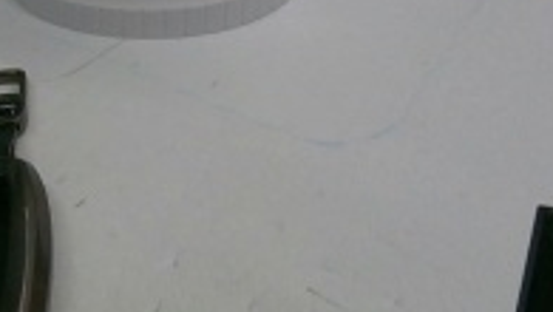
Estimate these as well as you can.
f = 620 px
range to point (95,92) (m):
0.254
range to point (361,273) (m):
0.199
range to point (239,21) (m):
0.306
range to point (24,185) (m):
0.190
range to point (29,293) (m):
0.161
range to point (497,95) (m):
0.279
